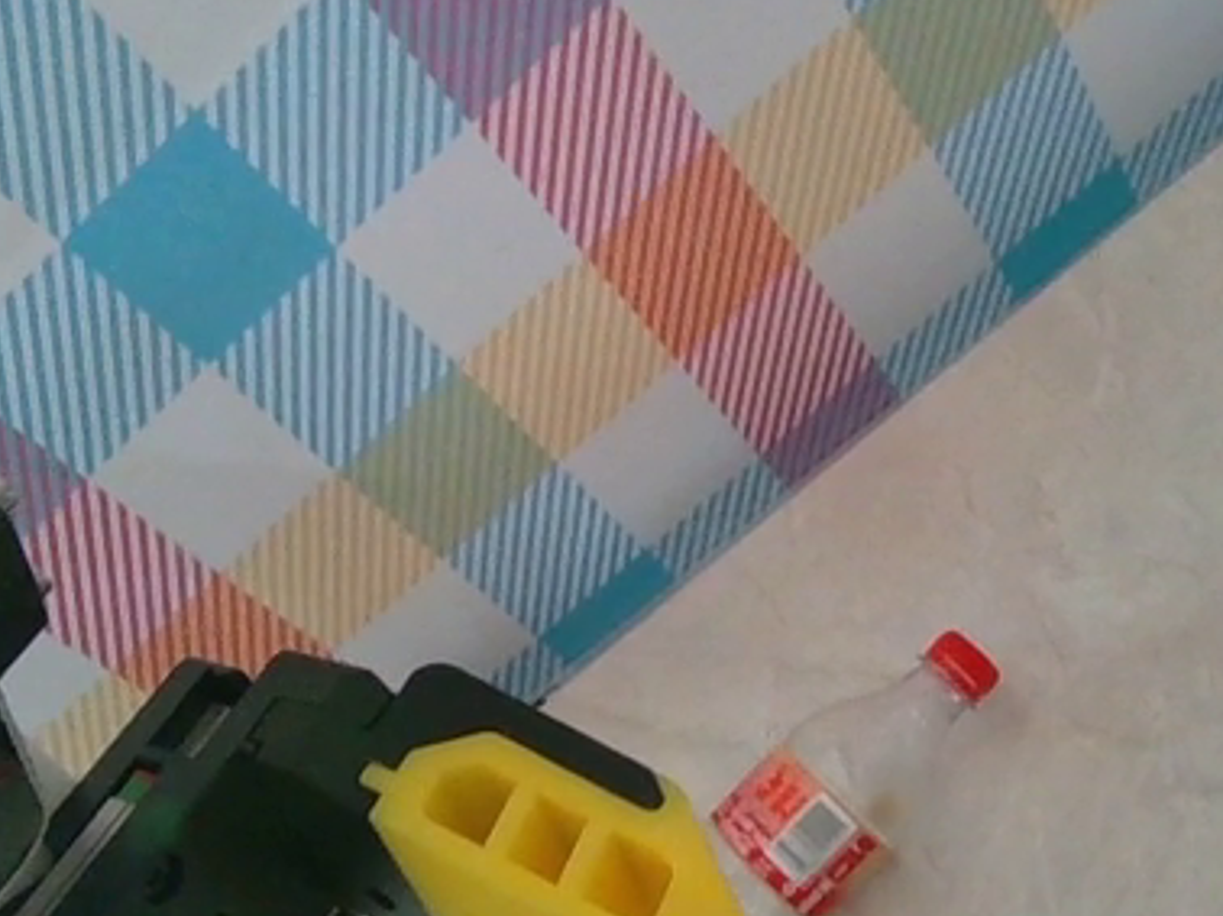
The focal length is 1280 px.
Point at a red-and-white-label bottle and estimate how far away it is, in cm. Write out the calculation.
Position in the image: (810, 820)
Edges: (757, 873), (979, 651)
Apparent size = sqrt((979 - 757)^2 + (873 - 651)^2) = 314 px
Actual size ≈ 12.7 cm
Depth = focal length * actual size / apparent size = 1280 * 12.7 / 314 = 51.8 cm
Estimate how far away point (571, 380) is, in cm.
68.7
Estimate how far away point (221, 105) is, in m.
0.56
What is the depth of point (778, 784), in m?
0.51
